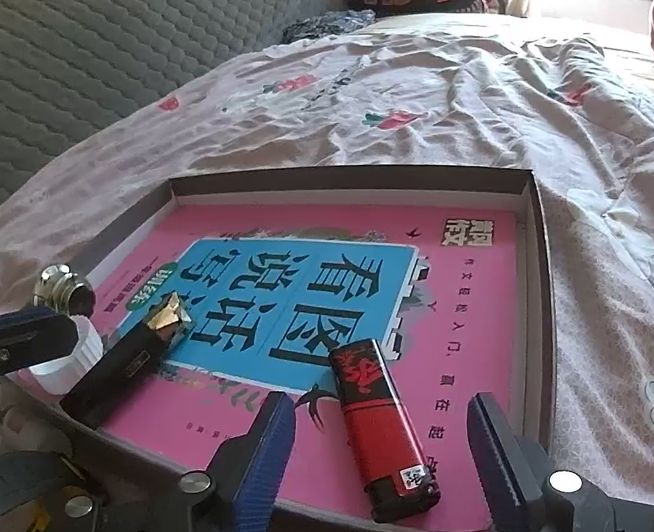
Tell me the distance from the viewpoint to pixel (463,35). 71.3 cm
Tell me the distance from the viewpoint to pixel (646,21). 169.6 cm
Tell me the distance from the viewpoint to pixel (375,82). 54.8 cm
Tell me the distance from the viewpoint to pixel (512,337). 16.8 cm
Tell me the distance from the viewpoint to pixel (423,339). 18.0 cm
